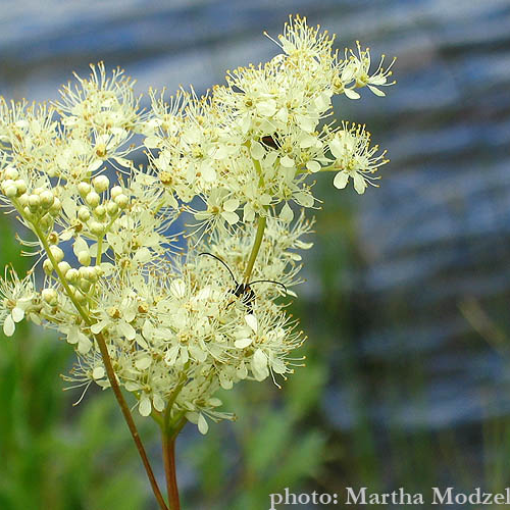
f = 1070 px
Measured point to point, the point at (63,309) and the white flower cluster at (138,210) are 0.022 m apart.
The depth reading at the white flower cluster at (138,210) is 0.188 m.
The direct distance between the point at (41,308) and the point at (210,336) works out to 0.029 m.
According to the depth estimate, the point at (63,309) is 0.181 m from the camera.
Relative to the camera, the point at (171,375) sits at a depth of 0.184 m.
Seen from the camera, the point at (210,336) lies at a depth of 0.177 m.
